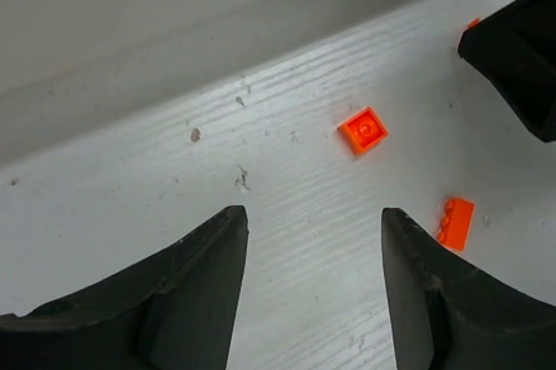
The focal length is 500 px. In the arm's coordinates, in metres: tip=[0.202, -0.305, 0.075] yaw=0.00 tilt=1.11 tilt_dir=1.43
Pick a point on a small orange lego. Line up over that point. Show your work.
Small orange lego: at (364, 131)
Spot straight below the gripper: (282, 231)
Offset right in the picture ~ 0.035 m
Offset up in the picture ~ 0.045 m
Picture right, in the arm's axes = (cos(yaw), sin(yaw)) = (cos(0.00), sin(0.00)) = (1.000, 0.000)
Picture up, in the arm's axes = (-sin(yaw), cos(yaw)) = (0.000, 1.000)
Move = offset right * picture right + offset up * picture up = 0.035 * (1.000, 0.000) + 0.045 * (0.000, 1.000) = (0.035, 0.045) m
New position = tip + move = (0.202, -0.305) + (0.035, 0.045) = (0.237, -0.260) m
Length of the move = sqrt(0.035**2 + 0.045**2) = 0.057 m
Lined up already (within 0.02 m)? 0.057 >= 0.02, so no
